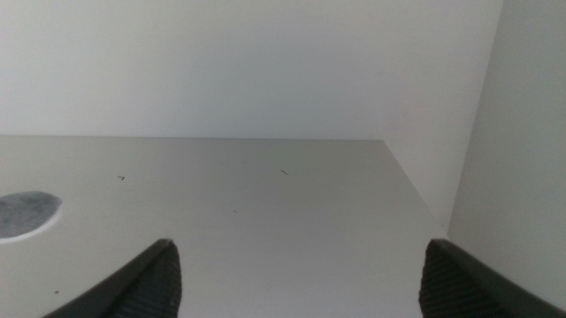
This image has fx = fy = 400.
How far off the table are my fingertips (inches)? approx. 7.3 inches
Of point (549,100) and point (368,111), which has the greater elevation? point (549,100)
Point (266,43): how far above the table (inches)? approx. 6.0 inches
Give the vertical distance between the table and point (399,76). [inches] approx. 4.4 inches
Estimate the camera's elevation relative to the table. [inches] approx. 10.4 inches
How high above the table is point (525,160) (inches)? approx. 1.5 inches
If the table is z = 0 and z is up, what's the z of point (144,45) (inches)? approx. 5.5 inches
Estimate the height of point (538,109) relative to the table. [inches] approx. 4.3 inches
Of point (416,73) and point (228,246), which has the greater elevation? point (416,73)
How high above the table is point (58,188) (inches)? approx. 0.0 inches
